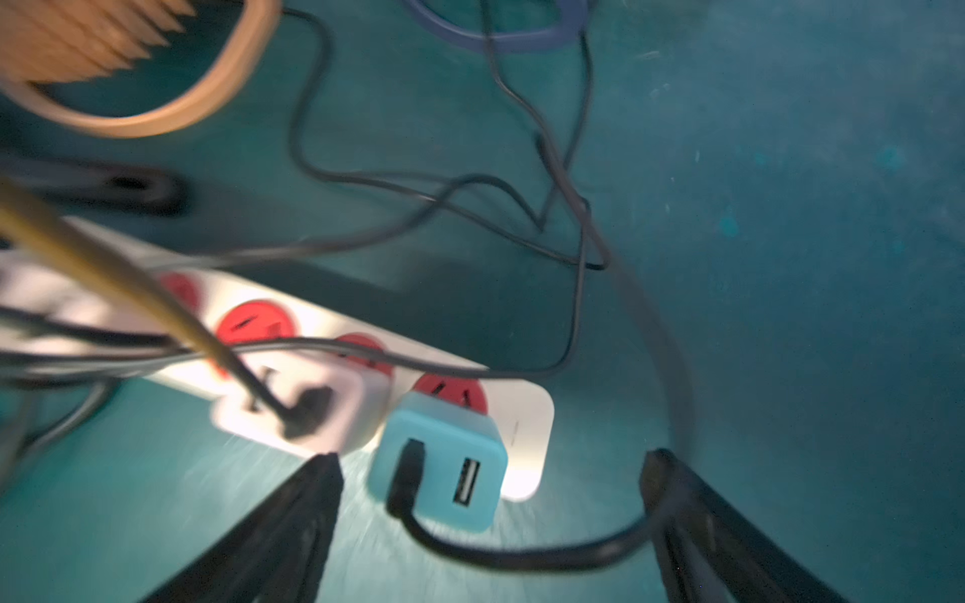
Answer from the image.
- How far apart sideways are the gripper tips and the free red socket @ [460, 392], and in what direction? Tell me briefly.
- My estimate is 1.5 cm to the left.
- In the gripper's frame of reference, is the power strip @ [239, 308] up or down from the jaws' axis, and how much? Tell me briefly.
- 1.3 cm up relative to the gripper axis.
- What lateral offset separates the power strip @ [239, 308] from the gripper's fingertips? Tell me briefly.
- That's 11.2 cm to the left.
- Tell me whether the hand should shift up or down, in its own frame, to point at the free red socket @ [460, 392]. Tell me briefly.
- The gripper should go down.
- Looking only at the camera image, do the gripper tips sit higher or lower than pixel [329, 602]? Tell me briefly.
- The gripper tips are higher in the camera image.
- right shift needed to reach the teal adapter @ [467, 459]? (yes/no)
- no
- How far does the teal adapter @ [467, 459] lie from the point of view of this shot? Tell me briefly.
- 11.3 cm, roughly.
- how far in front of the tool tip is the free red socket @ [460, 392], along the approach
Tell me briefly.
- About 5.5 cm.
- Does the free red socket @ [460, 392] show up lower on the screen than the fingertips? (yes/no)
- No.
